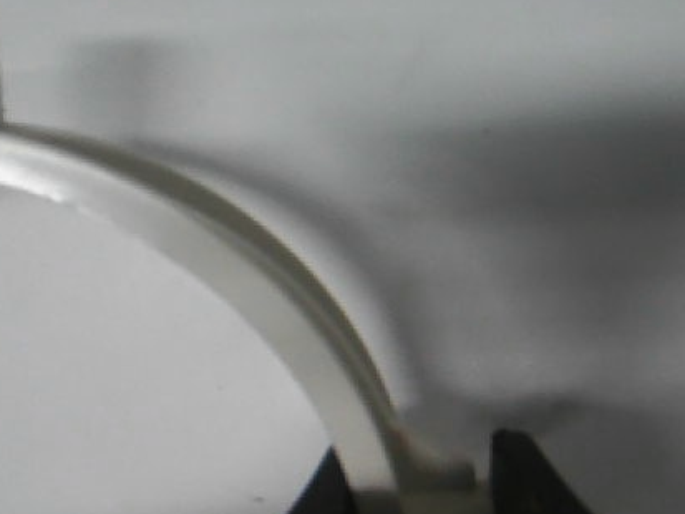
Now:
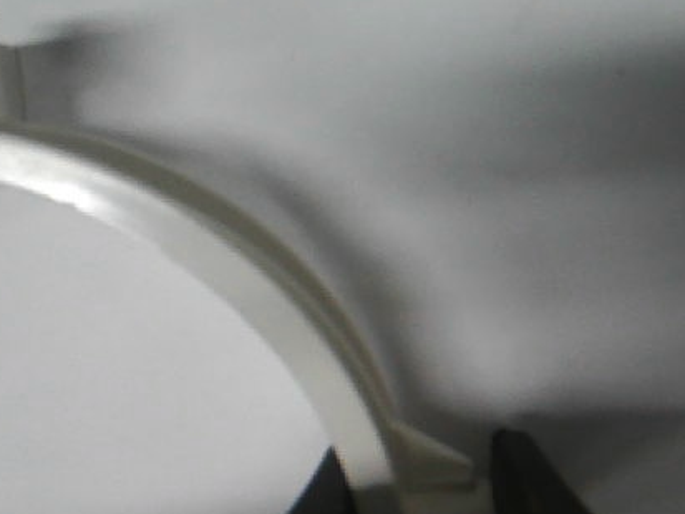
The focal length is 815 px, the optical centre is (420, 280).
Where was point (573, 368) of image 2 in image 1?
[437, 379]
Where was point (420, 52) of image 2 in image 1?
[315, 104]
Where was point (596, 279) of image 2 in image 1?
[458, 303]
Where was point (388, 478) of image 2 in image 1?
moved
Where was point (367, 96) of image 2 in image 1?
[268, 139]
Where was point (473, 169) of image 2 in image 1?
[357, 205]
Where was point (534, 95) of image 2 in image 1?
[410, 145]
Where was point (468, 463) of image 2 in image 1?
on the gripper
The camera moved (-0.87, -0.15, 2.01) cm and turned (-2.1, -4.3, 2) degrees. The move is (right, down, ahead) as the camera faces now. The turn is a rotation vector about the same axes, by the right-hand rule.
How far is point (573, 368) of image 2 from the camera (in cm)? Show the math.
In image 1: (437, 379)
Lens distortion: small
Corrected for the turn = (437, 379) rotated by (2.1, 4.3, -2) degrees = (501, 347)
Disparity in x = 501 - 573 = -72 px
Pixels from centre = 501 - 420 = 81 px
Depth = (focal length * move right - pixels from centre * move ahead) / disparity = (815 * (-0.87) - 81 * 2.01) / (-72) = (-709.05 - 162.81) / (-72) = -871.86 / (-72) = 12.1 cm
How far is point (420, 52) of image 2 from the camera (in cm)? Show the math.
In image 1: (315, 104)
Lens distortion: small
Corrected for the turn = (315, 104) rotated by (2.1, 4.3, -2) degrees = (369, 77)
Disparity in x = 369 - 420 = -51 px
Pixels from centre = 369 - 420 = -51 px
Depth = (focal length * move right - pixels from centre * move ahead) / disparity = (815 * (-0.87) - (-51) * 2.01) / (-51) = (-709.05 - (-102.51)) / (-51) = -606.54 / (-51) = 11.9 cm
